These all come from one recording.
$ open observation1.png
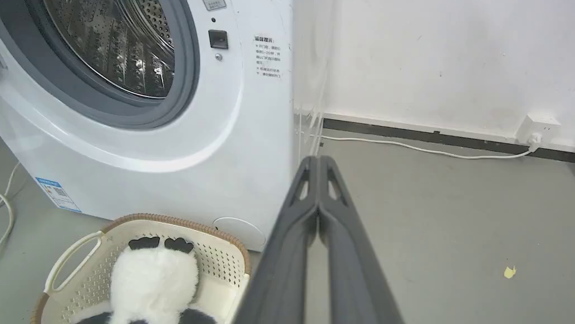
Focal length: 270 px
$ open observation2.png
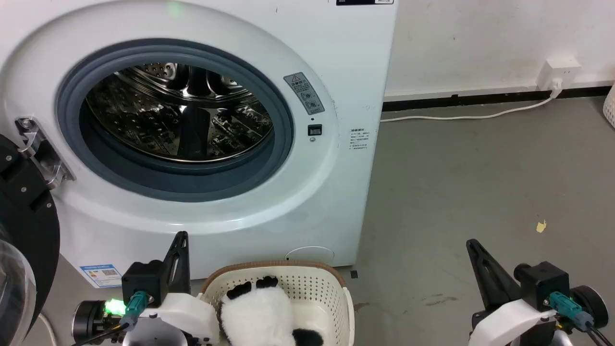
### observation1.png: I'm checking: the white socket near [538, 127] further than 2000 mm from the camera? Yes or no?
no

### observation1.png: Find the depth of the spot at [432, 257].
624 mm

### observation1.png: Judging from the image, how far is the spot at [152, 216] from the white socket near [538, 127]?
1072 mm

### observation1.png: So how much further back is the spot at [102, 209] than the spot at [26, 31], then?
220 mm

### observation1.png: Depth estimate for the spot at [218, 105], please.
399 mm

